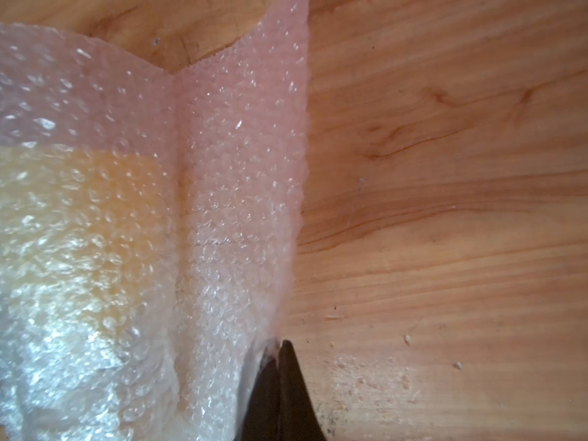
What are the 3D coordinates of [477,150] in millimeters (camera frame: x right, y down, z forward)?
(96, -34, 135)

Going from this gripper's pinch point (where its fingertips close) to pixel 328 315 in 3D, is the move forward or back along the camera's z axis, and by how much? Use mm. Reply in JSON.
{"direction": "forward", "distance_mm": 60}

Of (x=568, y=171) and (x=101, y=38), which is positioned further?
(x=101, y=38)

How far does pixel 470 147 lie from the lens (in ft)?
0.445

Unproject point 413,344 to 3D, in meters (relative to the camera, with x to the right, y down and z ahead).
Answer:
(0.068, 0.066, 0.146)

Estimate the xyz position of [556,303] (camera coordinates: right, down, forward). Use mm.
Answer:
(131, 39, 131)

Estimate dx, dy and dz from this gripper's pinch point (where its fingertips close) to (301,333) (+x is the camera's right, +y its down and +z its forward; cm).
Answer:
(0.9, 1.8, 6.4)

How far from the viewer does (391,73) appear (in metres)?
0.142

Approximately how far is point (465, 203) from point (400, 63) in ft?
0.263

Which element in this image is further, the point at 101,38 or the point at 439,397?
the point at 101,38

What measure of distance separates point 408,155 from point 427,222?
3.6cm

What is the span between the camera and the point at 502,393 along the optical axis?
5.46 inches

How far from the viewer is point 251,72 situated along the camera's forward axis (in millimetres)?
154

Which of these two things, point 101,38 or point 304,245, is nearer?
point 304,245

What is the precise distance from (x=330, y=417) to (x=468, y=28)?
0.222m

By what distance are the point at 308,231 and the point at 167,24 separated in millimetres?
169

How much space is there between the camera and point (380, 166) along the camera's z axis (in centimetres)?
14.5

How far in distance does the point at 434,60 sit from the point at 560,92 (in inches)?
2.34

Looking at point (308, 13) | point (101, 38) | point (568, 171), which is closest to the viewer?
point (568, 171)

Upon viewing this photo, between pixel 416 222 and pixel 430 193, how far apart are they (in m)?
0.016

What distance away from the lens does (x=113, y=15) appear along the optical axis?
17.8cm

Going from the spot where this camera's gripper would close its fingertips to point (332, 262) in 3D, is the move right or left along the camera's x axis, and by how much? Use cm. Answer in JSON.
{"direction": "right", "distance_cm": 2.7}

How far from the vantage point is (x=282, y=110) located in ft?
0.498

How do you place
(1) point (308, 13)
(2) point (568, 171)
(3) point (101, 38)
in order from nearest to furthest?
(2) point (568, 171), (1) point (308, 13), (3) point (101, 38)

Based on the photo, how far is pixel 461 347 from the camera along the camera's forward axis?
0.141 m

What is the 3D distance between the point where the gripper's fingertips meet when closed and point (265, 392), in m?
0.026

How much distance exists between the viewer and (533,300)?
133 mm
